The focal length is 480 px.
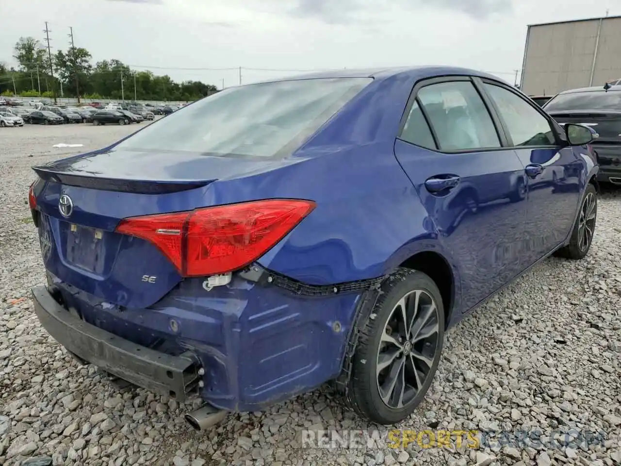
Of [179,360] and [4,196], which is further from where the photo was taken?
[4,196]

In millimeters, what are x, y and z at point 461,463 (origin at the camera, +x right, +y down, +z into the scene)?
(649, 994, 2082)

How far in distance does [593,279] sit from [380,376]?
285 cm

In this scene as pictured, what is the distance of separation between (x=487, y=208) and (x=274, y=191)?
145cm

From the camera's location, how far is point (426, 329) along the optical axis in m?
2.36

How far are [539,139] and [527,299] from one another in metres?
1.21

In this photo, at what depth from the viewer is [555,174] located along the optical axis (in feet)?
11.4

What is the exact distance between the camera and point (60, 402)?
2.52 metres

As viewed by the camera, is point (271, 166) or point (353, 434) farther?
point (353, 434)

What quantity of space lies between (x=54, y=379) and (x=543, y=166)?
10.9 feet

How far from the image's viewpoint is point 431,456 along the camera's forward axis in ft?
6.99

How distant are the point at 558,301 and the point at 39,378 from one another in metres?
3.56

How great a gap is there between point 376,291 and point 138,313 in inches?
36.9

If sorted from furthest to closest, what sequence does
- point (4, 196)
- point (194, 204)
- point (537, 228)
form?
point (4, 196), point (537, 228), point (194, 204)

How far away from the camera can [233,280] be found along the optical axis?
160 centimetres

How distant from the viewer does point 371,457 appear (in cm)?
211

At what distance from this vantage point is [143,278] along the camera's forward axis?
174 cm

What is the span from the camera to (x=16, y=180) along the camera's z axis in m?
9.77

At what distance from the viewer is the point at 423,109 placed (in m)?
2.45

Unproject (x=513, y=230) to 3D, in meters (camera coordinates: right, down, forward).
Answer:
(1.25, -0.02, 2.97)

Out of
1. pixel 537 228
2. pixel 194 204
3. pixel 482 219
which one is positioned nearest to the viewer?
pixel 194 204

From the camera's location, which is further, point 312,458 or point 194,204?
point 312,458

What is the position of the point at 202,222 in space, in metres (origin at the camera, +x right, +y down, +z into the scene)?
(-0.35, -0.04, 1.58)
